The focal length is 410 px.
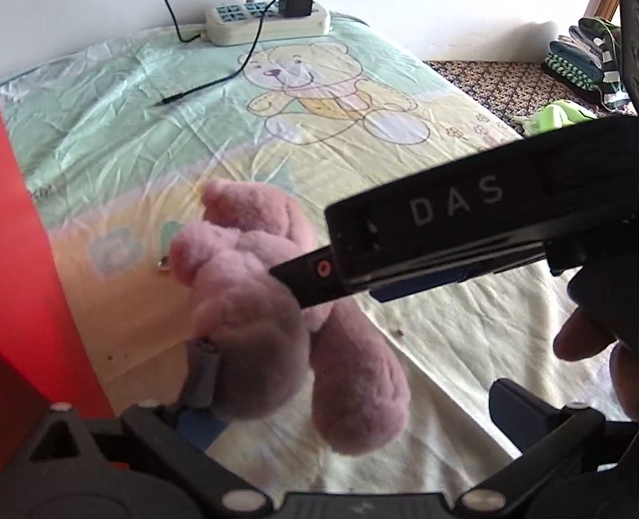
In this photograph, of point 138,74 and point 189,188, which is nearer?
point 189,188

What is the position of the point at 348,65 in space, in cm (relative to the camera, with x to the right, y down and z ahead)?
(2.9, -22.9, 44.4)

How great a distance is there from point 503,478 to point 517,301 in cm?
20.7

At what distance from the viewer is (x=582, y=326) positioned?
0.12 meters

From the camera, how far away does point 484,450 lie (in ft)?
0.59

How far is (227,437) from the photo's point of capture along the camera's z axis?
0.18 meters

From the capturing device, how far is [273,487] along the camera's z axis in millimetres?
164

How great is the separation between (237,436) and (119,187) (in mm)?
207

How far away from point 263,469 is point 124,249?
163 millimetres

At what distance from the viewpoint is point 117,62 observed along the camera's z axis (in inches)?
16.45

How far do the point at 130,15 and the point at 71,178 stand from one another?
321 mm

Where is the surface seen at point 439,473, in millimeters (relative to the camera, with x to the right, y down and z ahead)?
(56, 103, 173)

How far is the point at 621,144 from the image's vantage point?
6.2 centimetres

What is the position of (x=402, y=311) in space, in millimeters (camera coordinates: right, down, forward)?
(48, 30, 232)

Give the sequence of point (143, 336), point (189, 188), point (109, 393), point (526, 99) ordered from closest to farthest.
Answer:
point (109, 393) → point (143, 336) → point (189, 188) → point (526, 99)

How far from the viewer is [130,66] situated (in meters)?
0.41

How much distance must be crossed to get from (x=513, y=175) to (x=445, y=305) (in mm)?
176

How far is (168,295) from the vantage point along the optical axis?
22.7 centimetres

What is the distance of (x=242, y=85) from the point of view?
0.39 meters

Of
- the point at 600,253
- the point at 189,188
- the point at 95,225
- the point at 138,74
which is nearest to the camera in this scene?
the point at 600,253

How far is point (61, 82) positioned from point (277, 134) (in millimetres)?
313

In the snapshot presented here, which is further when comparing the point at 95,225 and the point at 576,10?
the point at 576,10

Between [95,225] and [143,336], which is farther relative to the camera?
[95,225]
